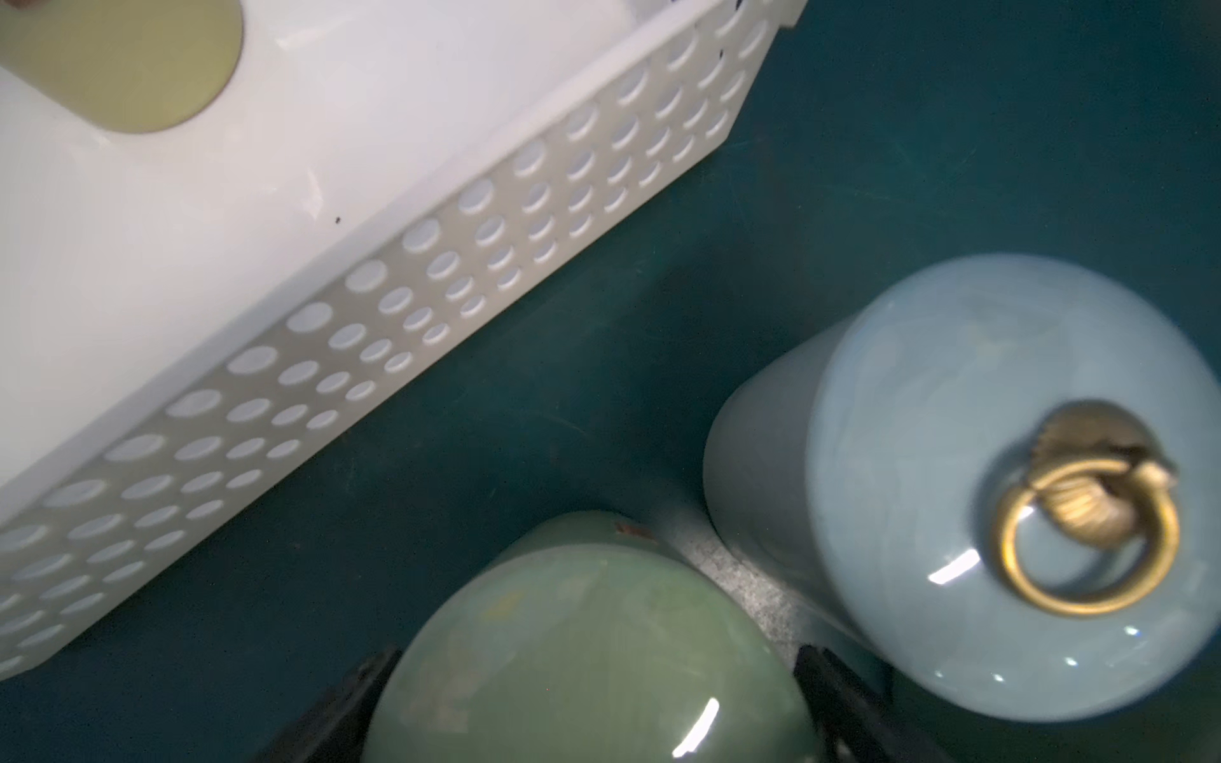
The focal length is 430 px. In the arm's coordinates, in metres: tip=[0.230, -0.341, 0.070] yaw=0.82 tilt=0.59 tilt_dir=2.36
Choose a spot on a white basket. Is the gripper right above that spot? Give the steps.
White basket: pixel (137, 454)
Going straight down, the gripper lands at: (602, 656)
Error right in the picture ≈ -0.093 m
Error up in the picture ≈ 0.043 m
Picture right, in the arm's axes = (cos(yaw), sin(yaw)) = (cos(0.82), sin(0.82)) = (0.682, 0.731)
Picture up, in the arm's axes = (-sin(yaw), cos(yaw)) = (-0.731, 0.682)
Move = error right * picture right + error up * picture up = -0.093 * (0.682, 0.731) + 0.043 * (-0.731, 0.682) = (-0.095, -0.039) m
New position = tip + move = (0.230, -0.341) + (-0.095, -0.039) = (0.135, -0.380) m
Length of the move = sqrt((-0.095)^2 + (-0.039)^2) = 0.103 m
Lined up (within 0.02 m)? 0.103 >= 0.02, so no
